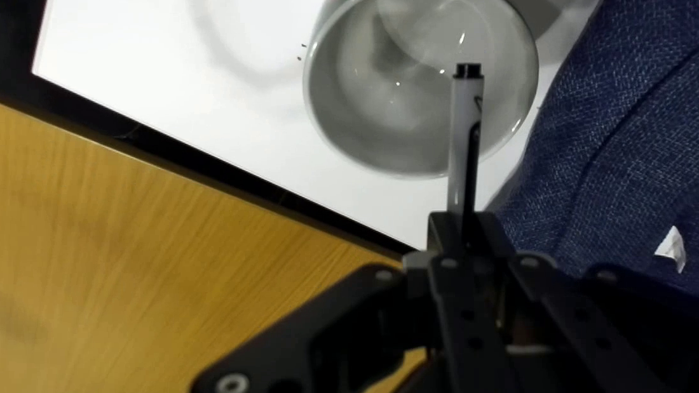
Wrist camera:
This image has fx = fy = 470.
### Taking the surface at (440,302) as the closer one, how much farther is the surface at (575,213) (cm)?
24 cm

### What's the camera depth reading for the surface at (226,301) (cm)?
54 cm

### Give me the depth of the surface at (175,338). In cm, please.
60 cm

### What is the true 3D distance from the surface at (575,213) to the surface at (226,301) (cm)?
38 cm

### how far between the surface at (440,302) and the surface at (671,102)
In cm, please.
26 cm

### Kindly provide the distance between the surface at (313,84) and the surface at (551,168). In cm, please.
19 cm

